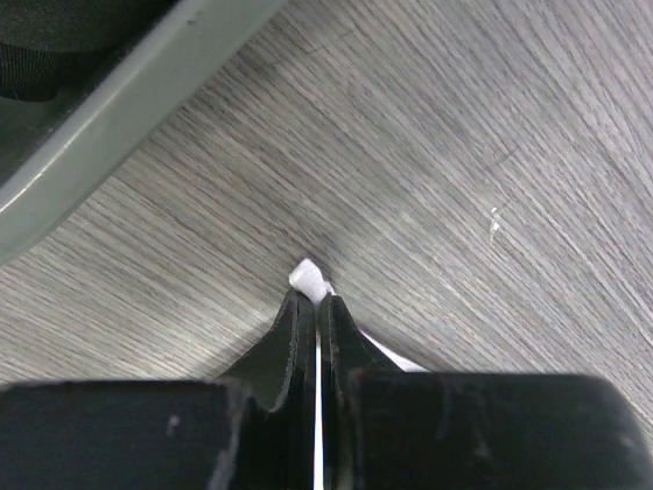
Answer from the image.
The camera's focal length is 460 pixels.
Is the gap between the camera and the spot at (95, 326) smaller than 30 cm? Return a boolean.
true
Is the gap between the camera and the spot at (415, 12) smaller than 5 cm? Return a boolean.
false
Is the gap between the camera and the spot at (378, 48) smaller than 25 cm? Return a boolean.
true
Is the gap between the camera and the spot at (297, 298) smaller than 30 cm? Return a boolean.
true
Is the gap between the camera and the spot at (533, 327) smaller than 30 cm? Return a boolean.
true
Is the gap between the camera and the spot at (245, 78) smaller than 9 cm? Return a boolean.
false
